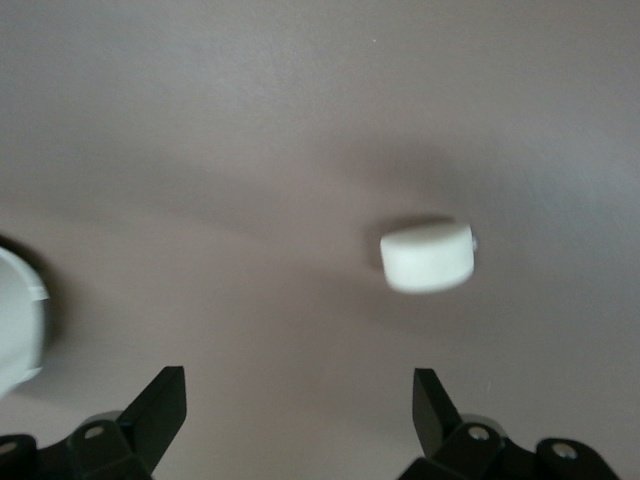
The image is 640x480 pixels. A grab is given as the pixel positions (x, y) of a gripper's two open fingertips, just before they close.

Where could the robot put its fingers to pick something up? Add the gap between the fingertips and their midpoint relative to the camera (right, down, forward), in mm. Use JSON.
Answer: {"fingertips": [[411, 199], [424, 302]], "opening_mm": 80, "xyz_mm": [69, 7, 281]}

